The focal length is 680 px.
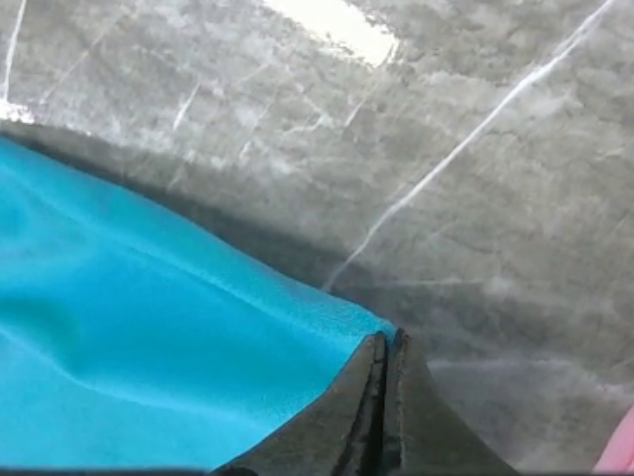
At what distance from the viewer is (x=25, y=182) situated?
24.6 cm

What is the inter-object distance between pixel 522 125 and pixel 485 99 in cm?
1.4

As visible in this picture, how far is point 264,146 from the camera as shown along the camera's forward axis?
0.232 meters

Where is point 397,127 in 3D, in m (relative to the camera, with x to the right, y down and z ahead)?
(0.026, -0.035, 0.219)

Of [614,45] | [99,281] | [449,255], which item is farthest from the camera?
[99,281]

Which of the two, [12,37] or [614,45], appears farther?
[12,37]

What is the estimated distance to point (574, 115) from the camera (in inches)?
7.97

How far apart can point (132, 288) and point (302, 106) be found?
0.274 feet

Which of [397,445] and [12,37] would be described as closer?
[397,445]

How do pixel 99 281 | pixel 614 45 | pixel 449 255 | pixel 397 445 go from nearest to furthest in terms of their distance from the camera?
pixel 397 445
pixel 614 45
pixel 449 255
pixel 99 281

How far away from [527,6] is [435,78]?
0.114 feet

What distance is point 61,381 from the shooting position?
0.251 m

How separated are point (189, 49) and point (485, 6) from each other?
9.7 cm

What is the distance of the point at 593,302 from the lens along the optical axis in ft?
0.690

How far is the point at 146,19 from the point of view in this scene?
0.236m

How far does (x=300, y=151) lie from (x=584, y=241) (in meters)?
0.097

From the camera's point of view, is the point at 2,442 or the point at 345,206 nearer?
the point at 345,206

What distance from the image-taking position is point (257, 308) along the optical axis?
225 mm

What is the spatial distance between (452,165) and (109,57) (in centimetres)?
12.1

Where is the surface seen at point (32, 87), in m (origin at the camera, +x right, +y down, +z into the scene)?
(-0.097, -0.052, 0.252)

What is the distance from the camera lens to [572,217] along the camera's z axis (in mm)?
208

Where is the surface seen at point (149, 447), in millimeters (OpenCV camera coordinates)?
(-58, 74, 246)

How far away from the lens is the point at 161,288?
0.775ft
